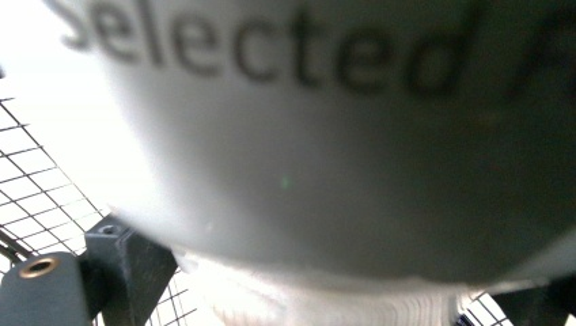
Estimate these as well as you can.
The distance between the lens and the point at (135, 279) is 72 mm.
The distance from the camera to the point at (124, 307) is 72 mm.
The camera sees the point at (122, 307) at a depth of 72 mm.
